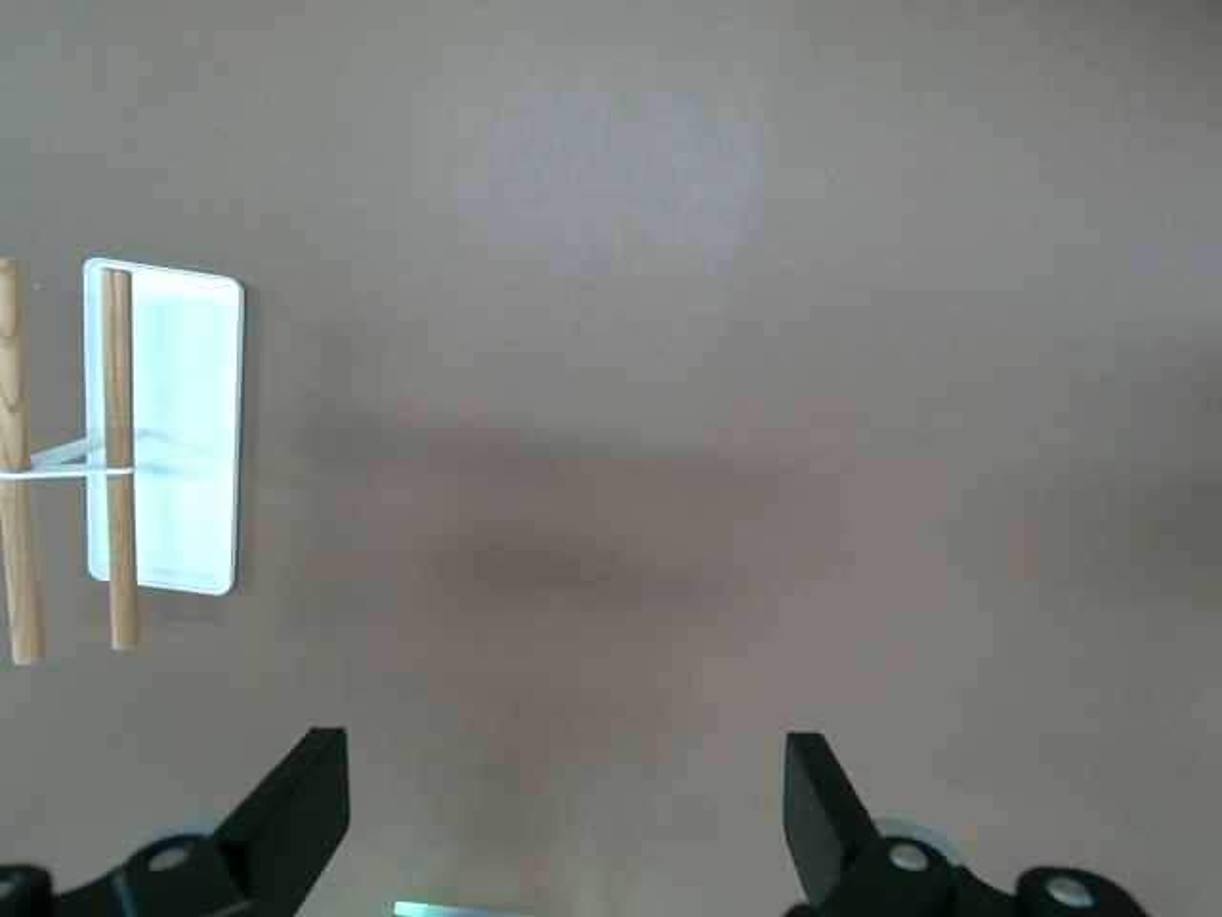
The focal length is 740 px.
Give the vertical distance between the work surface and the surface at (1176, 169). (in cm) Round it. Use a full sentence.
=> Measured up from the work surface, the surface at (1176, 169) is at 0 centimetres.
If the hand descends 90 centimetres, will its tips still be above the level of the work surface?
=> no
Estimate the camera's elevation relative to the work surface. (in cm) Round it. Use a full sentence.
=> The camera is 54 centimetres above the work surface.
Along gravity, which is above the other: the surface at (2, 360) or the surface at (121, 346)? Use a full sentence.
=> Of the surface at (2, 360) and the surface at (121, 346), the surface at (2, 360) is higher.
